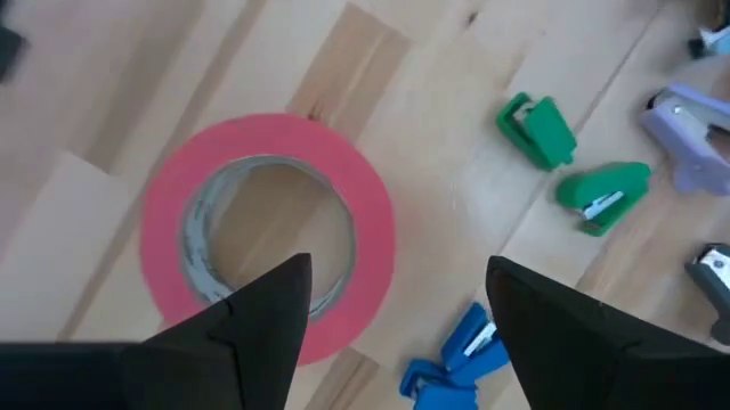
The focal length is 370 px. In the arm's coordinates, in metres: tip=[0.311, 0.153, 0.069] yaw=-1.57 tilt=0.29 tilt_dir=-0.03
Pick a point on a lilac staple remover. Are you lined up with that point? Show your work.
Lilac staple remover: pixel (682, 113)
Going straight down, the gripper lands at: (389, 239)
Gap right in the picture ≈ 0.140 m
Gap up in the picture ≈ 0.059 m
Picture right, in the arm's axes = (cos(yaw), sin(yaw)) = (cos(-1.57), sin(-1.57)) = (0.001, -1.000)
Picture up, in the arm's axes = (-sin(yaw), cos(yaw)) = (1.000, 0.001)
Move = gap right * picture right + gap up * picture up = 0.140 * (0.001, -1.000) + 0.059 * (1.000, 0.001) = (0.059, -0.140) m
Goal = tip + move = (0.311, 0.153) + (0.059, -0.140) = (0.370, 0.013) m
Distance to move = sqrt(0.059^2 + (-0.140)^2) = 0.152 m
Lined up (within 0.02 m)? 0.152 >= 0.02, so no
